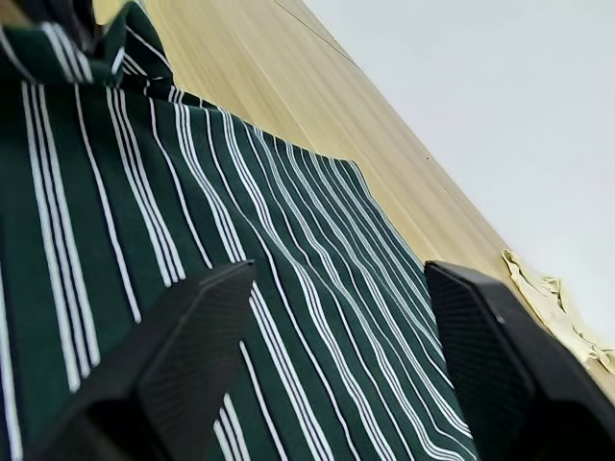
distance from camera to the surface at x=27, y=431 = 81 mm
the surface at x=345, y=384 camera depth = 165 mm
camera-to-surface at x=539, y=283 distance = 577 mm
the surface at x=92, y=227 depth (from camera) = 122 mm
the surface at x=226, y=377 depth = 82 mm
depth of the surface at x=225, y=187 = 192 mm
